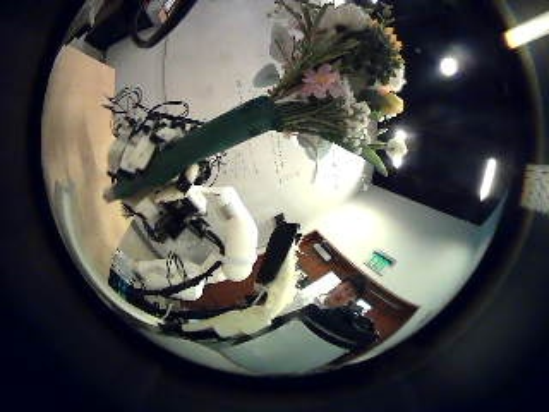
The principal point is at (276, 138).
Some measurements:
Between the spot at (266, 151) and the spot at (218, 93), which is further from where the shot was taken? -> spot at (266, 151)
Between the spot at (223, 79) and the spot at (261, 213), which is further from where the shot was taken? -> spot at (261, 213)
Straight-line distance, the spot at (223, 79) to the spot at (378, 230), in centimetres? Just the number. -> 242.5
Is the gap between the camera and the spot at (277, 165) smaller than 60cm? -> no
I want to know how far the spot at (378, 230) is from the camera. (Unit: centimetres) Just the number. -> 115.1
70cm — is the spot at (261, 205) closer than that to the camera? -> no
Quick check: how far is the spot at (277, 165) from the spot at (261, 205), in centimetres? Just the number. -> 44.1
